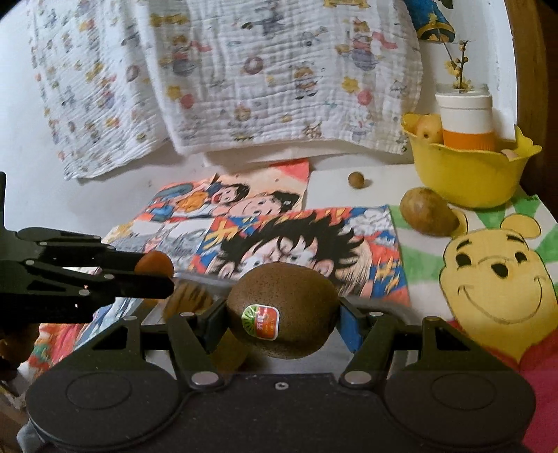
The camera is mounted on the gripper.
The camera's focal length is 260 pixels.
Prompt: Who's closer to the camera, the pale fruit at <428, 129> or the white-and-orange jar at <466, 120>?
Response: white-and-orange jar

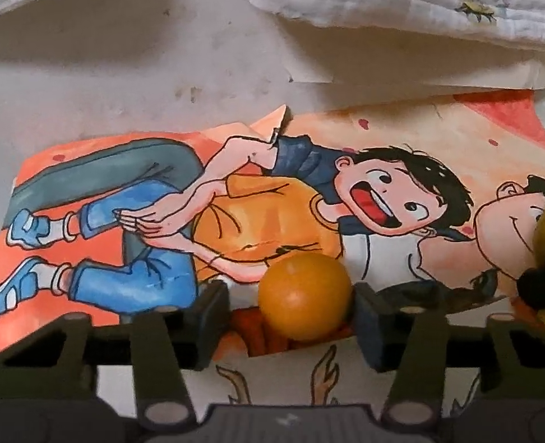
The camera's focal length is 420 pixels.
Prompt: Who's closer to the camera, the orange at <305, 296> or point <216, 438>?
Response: point <216, 438>

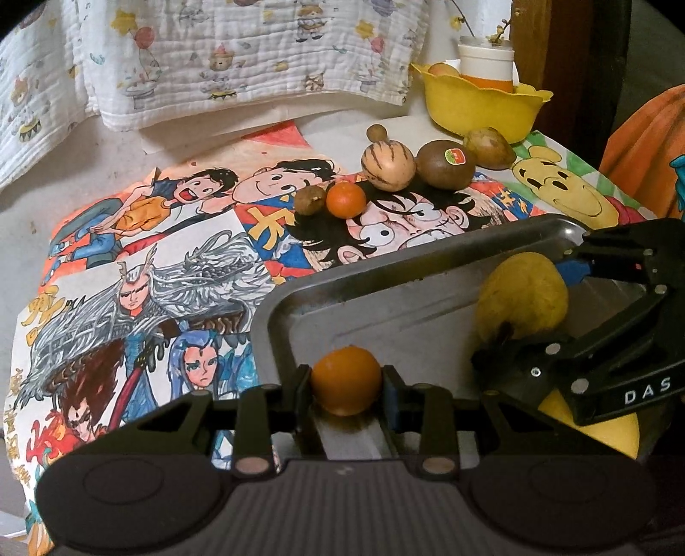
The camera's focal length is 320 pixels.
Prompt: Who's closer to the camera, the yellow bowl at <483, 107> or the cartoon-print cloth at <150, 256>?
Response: cartoon-print cloth

